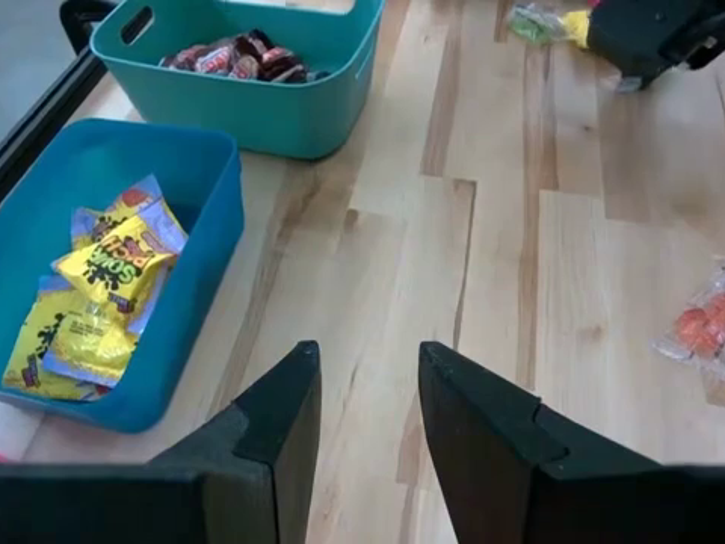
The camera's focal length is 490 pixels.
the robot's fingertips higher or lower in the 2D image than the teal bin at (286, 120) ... lower
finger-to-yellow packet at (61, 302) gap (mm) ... 262
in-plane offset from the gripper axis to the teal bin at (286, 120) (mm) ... 38 to the left / 42 up
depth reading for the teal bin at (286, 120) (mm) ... 336
